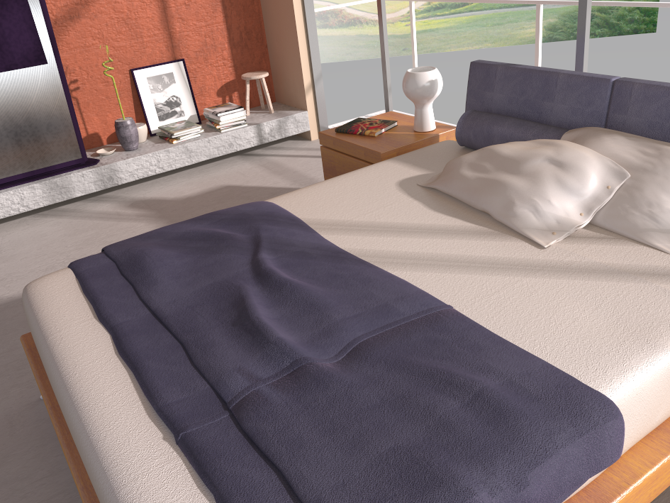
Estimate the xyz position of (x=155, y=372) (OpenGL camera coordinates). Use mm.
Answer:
(-496, -334, -1754)

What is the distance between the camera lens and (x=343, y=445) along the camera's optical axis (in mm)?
1407

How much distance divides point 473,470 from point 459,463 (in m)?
0.03

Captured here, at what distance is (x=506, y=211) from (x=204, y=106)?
3.86m

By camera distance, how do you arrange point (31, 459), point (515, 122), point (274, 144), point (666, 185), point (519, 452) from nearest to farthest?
1. point (519, 452)
2. point (666, 185)
3. point (31, 459)
4. point (515, 122)
5. point (274, 144)

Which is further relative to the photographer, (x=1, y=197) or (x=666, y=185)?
(x=1, y=197)

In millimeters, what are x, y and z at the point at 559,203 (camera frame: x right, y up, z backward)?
(818, 174, -2281)

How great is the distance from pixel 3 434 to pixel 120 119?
9.82 ft

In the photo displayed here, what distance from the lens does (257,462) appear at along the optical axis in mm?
1413

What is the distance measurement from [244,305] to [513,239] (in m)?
1.00

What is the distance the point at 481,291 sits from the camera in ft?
6.46

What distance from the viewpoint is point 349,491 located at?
1293mm

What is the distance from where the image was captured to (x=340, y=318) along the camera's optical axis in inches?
73.2

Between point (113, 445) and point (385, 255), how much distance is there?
1.12 metres

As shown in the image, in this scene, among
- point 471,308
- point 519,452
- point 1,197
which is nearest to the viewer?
point 519,452

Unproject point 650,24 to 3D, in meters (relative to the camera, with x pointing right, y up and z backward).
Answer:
(10.28, 7.39, -20.22)

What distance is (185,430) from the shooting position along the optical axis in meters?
1.52

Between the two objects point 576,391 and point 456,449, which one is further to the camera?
point 576,391

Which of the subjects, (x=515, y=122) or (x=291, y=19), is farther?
(x=291, y=19)

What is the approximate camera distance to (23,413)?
2.61 meters

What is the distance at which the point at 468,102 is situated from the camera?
130 inches

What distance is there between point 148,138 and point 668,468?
459 cm

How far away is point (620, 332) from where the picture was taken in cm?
171
